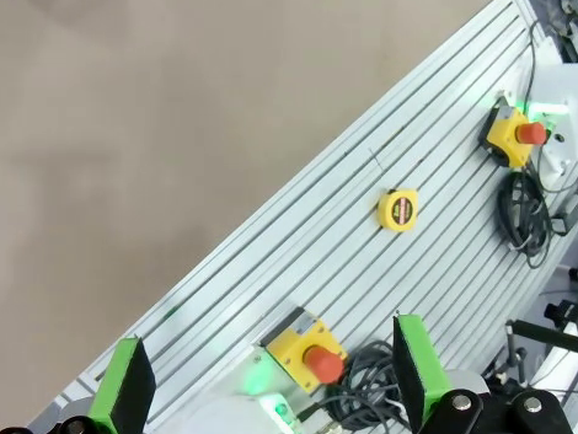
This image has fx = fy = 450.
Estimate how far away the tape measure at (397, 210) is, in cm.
63.2
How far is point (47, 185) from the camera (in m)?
0.328
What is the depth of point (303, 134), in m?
0.413
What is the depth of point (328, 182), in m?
0.588
